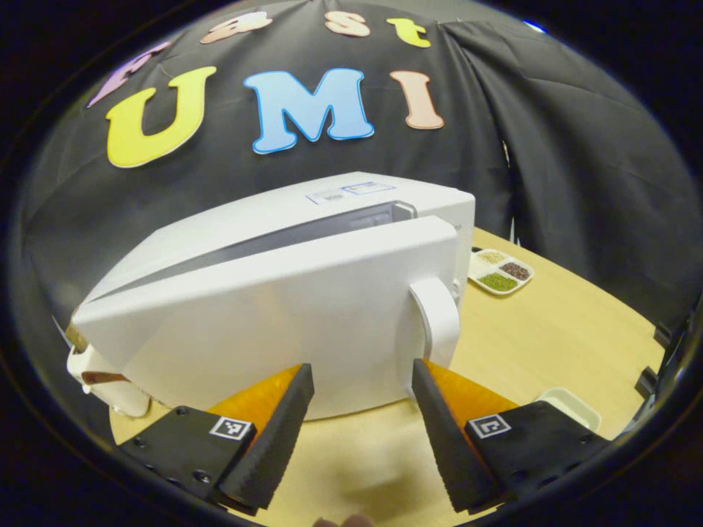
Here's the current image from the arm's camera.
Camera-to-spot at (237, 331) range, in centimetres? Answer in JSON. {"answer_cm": 13.9}
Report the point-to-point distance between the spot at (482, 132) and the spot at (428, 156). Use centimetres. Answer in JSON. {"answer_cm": 31.8}
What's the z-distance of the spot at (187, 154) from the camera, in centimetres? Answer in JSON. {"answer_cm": 44.5}
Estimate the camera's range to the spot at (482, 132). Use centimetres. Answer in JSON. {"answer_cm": 71.0}
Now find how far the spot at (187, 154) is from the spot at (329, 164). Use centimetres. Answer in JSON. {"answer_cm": 43.0}
